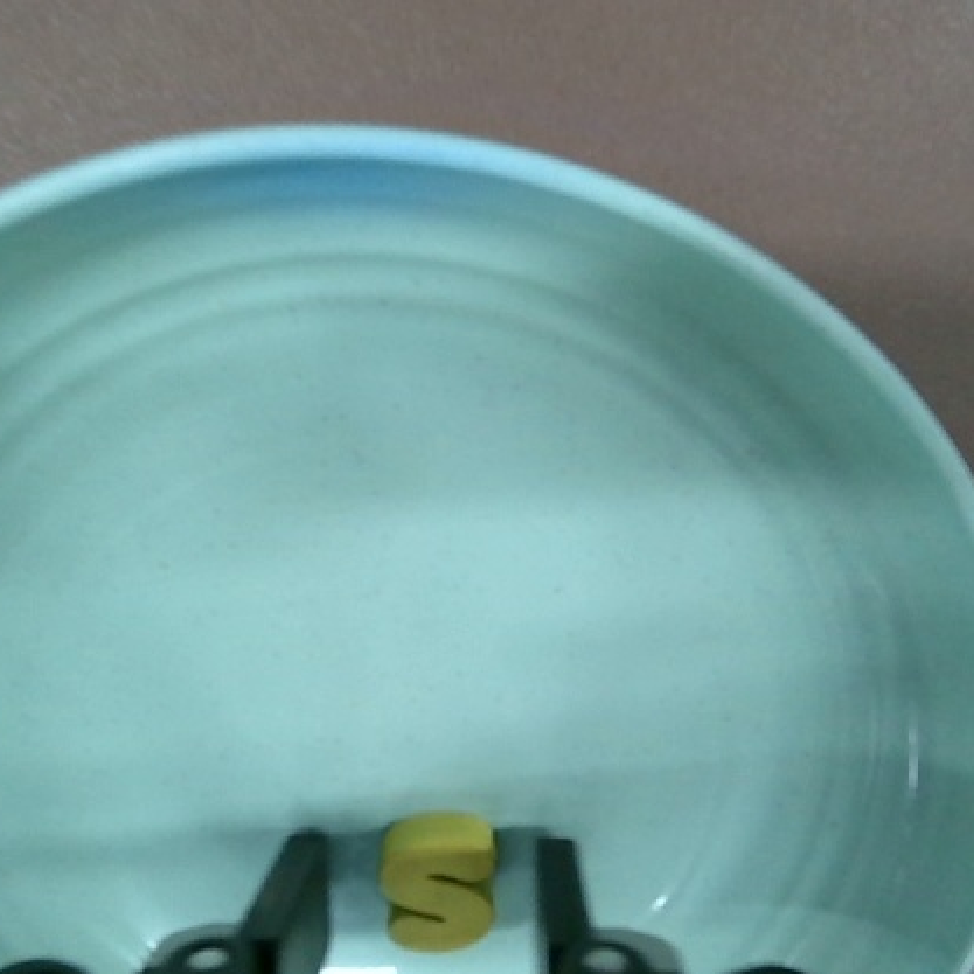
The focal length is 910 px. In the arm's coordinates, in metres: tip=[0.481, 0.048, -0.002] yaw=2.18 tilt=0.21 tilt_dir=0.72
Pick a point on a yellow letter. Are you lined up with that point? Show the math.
Yellow letter: pixel (437, 858)
Spot straight below the gripper: (434, 893)
Error right in the image ≈ 0.001 m
Error up in the image ≈ 0.015 m
Image right, in the arm's axes = (cos(yaw), sin(yaw)) = (cos(2.18), sin(2.18)) = (-0.572, 0.820)
Image up, in the arm's axes = (-sin(yaw), cos(yaw)) = (-0.820, -0.572)
Move = error right * image right + error up * image up = 0.001 * (-0.572, 0.820) + 0.015 * (-0.820, -0.572) = (-0.013, -0.008) m
New position = tip + move = (0.481, 0.048) + (-0.013, -0.008) = (0.468, 0.040) m
Distance to move = sqrt((-0.013)^2 + (-0.008)^2) = 0.015 m
Lined up (within 0.02 m)? 0.015 < 0.02, so yes
